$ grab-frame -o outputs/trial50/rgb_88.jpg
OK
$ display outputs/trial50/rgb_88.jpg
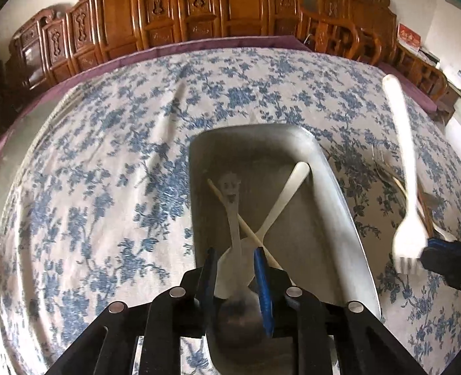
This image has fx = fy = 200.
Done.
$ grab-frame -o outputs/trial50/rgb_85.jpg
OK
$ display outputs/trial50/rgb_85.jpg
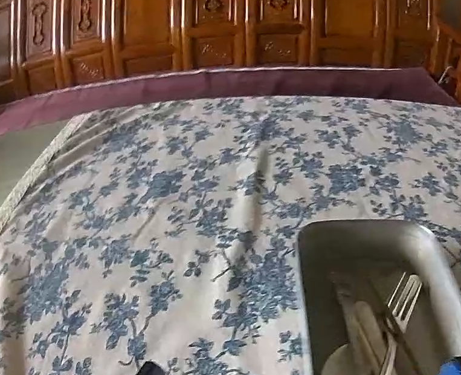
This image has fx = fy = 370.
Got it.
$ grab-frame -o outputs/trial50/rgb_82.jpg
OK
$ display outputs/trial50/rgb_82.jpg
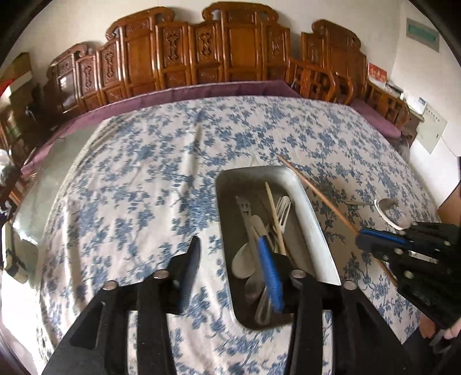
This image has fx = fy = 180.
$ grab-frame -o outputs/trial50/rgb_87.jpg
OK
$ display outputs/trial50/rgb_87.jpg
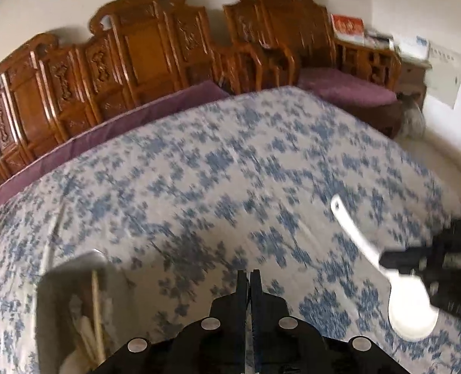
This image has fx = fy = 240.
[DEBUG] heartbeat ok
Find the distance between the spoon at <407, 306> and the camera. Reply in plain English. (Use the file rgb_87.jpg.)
Roughly 15.0 centimeters.
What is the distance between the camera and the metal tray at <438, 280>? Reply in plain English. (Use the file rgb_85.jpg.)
The camera is 26.5 centimeters from the metal tray at <438, 280>.
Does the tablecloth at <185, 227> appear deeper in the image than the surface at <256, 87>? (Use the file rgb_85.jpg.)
no
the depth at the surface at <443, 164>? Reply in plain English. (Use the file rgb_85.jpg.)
Maybe 48.0 centimeters.
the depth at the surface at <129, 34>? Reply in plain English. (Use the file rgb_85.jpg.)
I'd estimate 127.2 centimeters.
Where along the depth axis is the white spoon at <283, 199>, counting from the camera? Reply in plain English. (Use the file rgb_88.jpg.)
19.9 centimeters or so.
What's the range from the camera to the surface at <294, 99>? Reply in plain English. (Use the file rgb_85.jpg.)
It's roughly 68.0 centimeters from the lens.
